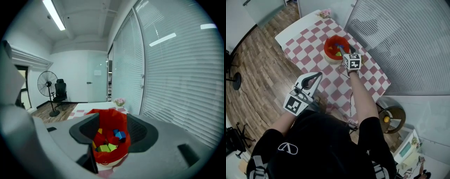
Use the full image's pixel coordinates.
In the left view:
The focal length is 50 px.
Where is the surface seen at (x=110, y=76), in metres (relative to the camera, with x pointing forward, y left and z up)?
(2.510, 0.122, 0.590)

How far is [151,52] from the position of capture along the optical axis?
347 mm

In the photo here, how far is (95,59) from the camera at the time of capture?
2055mm

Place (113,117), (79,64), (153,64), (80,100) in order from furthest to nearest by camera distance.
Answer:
1. (80,100)
2. (79,64)
3. (153,64)
4. (113,117)

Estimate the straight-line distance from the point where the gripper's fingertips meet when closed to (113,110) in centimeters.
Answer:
12.3

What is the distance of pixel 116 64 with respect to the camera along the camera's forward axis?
1183 mm

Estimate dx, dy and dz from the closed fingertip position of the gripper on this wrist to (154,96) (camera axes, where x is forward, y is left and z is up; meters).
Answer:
(0.259, -0.354, -0.012)

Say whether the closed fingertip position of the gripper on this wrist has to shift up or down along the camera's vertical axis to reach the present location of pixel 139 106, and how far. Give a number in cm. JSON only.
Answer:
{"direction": "down", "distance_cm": 14.2}

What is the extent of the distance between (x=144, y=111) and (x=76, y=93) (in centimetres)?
254.4

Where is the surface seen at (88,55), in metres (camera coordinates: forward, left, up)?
(1.958, 1.039, 1.429)

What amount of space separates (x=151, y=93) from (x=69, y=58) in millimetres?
3001

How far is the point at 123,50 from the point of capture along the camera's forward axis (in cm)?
85.7

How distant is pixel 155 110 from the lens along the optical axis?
0.343 m

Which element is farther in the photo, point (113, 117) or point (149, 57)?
point (149, 57)

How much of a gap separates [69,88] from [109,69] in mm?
2030

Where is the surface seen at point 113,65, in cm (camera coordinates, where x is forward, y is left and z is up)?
(145.9, -0.8, 67.1)

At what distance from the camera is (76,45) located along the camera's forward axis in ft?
5.807

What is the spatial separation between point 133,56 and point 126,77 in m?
0.314

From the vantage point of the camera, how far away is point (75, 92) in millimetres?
2076

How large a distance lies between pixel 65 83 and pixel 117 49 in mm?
2495

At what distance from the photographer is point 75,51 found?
178.7 centimetres

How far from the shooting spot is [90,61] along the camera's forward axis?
2.018 m

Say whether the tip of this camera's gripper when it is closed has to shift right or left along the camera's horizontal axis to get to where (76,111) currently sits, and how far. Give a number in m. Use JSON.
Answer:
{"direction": "left", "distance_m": 0.385}

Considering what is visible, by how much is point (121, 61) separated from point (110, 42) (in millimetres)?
1422

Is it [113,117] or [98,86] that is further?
[98,86]

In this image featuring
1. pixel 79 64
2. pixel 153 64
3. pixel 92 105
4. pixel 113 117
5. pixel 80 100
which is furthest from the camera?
pixel 80 100

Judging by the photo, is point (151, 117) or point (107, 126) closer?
point (107, 126)
